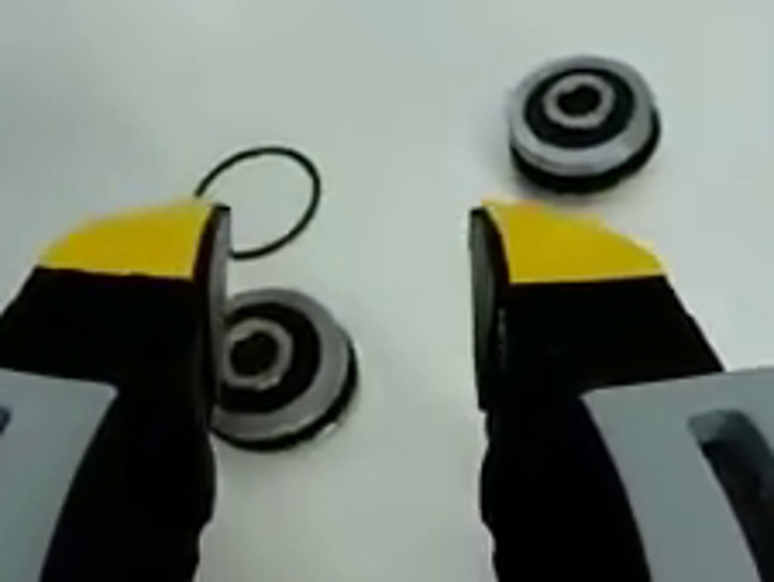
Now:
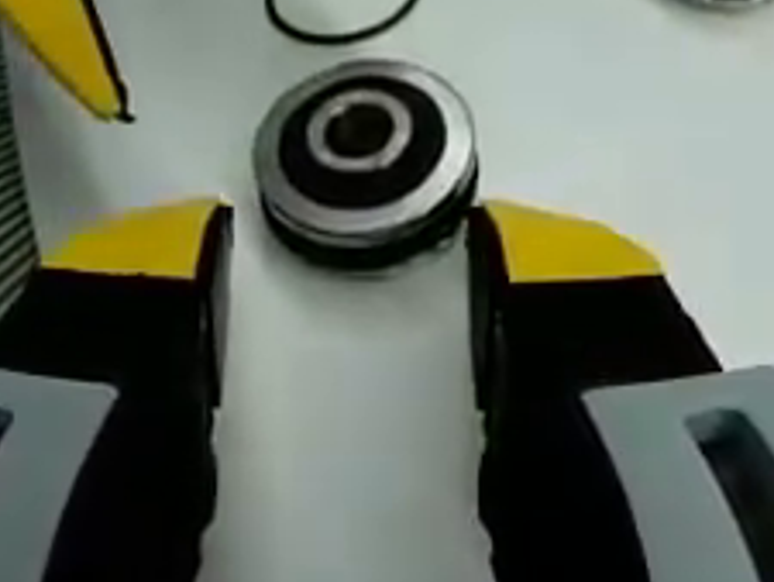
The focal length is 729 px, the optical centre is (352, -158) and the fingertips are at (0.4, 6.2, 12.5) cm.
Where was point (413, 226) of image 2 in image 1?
[304, 423]
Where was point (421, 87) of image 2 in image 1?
[305, 314]
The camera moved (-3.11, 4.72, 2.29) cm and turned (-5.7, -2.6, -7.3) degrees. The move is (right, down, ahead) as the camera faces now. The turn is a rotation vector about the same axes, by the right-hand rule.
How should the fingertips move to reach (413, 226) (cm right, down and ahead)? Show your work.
Match in image 1: (304, 423)
Lens distortion: too large to triangulate
Estimated depth ≈ 11.4 cm
Right of the camera ≈ 1.1 cm
Down from the camera ≈ 6.7 cm
From the fingertips = (right, down, depth) - fingertips = (1.1, 6.7, 11.4) - (0.4, 6.2, 12.5) = (0.7, 0.5, -1.1) cm
Between the fingers? yes
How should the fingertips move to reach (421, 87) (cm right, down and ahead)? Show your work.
Match in image 1: (305, 314)
Lens distortion: too large to triangulate
Estimated depth ≈ 13.4 cm
Right of the camera ≈ 1.3 cm
Down from the camera ≈ 4.7 cm
From the fingertips = (right, down, depth) - fingertips = (1.3, 4.7, 13.4) - (0.4, 6.2, 12.5) = (0.9, -1.5, 0.9) cm
Between the fingers? maybe
